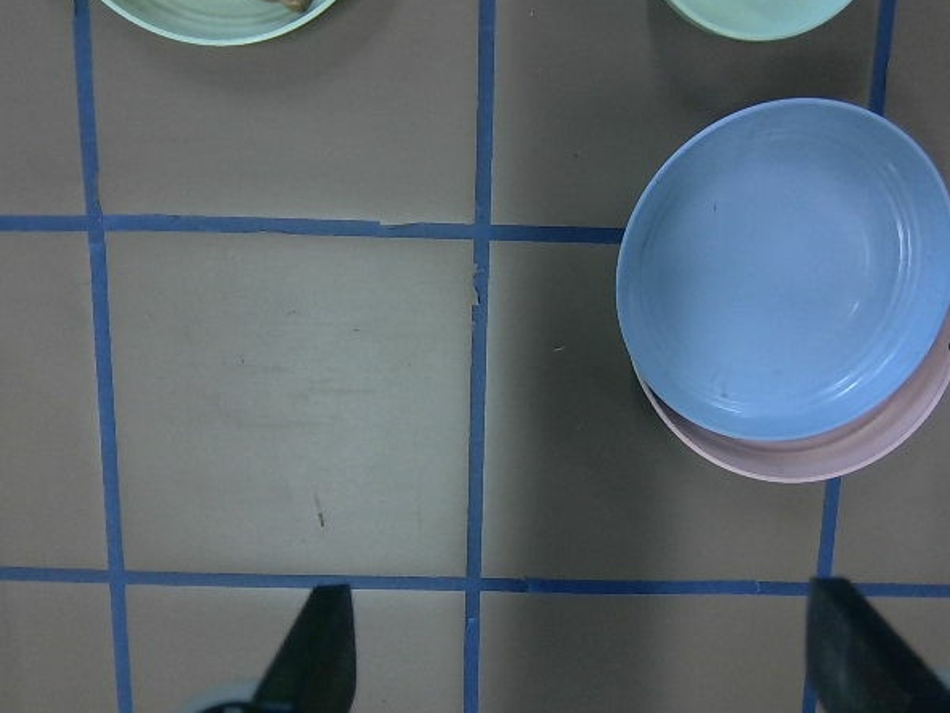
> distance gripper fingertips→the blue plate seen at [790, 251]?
roughly 36.6 cm
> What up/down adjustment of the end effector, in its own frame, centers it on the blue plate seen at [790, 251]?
7.4 cm up
